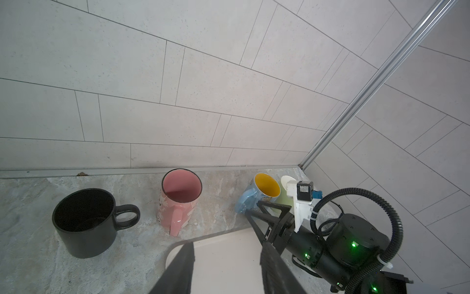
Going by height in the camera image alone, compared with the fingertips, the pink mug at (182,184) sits higher.
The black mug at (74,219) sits 36.1 cm from the gripper's fingertips.
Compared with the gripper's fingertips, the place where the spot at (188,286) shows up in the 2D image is lower.
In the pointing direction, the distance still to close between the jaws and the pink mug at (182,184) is 26.0 cm.
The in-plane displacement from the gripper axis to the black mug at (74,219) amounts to 28.7 cm left and 15.1 cm down.
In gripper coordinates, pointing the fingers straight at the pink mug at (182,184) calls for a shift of 11.1 cm left and 15.1 cm down.
